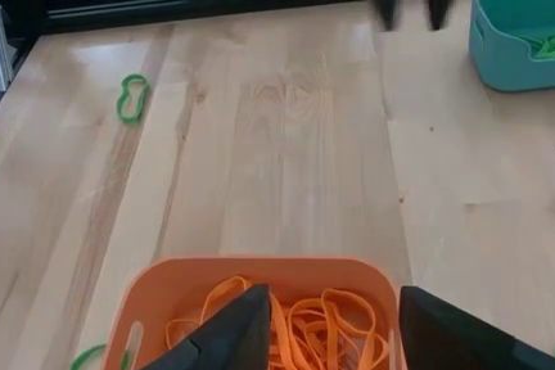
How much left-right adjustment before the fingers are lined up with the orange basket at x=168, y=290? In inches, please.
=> left by 3.6 inches
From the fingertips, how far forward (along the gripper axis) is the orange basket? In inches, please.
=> 5.3 inches
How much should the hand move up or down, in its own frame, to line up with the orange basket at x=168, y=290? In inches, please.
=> down by 2.8 inches
